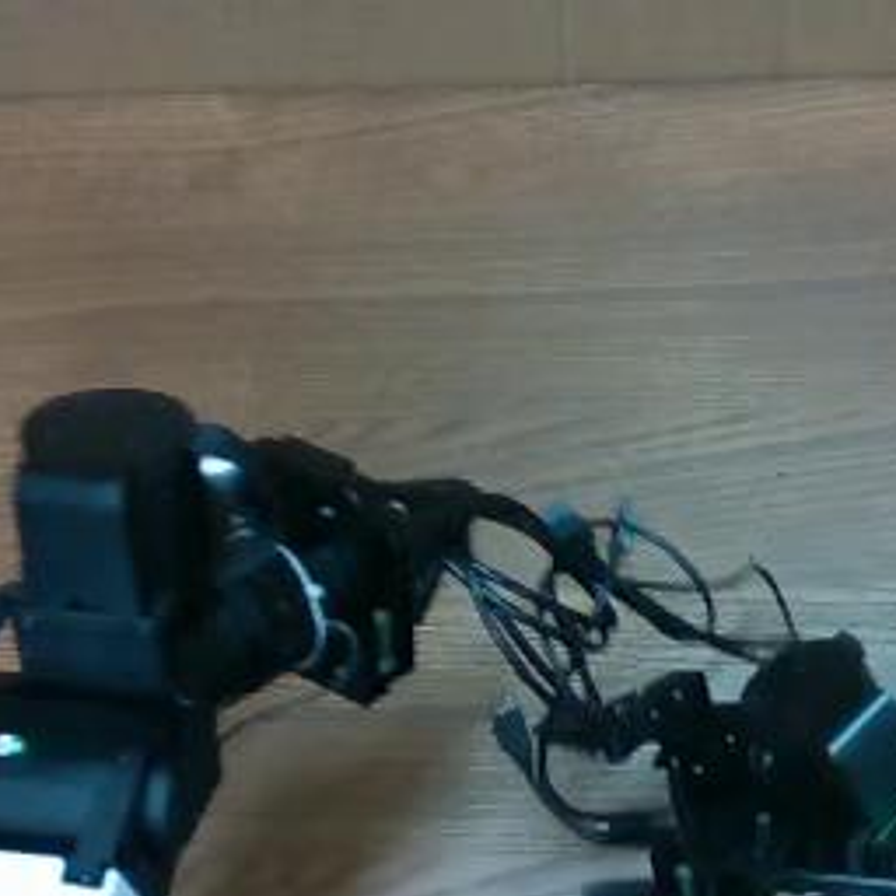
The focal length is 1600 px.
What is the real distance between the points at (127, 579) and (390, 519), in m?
0.140
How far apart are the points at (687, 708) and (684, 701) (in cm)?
0.4
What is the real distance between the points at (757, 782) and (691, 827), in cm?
3.7
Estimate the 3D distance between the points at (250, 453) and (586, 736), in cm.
20.9
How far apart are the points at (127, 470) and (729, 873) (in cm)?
34.1
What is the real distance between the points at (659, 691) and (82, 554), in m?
0.305
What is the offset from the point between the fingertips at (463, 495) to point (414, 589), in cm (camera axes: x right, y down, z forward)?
-1.3, 4.4, -6.4
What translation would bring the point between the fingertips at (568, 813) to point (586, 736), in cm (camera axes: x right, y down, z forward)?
1.1, -4.3, -6.7
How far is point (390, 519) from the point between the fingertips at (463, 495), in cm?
8.1
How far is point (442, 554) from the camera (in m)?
0.675
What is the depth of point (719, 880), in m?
0.738
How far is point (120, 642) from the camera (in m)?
0.531
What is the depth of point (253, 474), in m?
0.637
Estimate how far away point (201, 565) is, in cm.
55.5
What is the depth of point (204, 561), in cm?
55.7
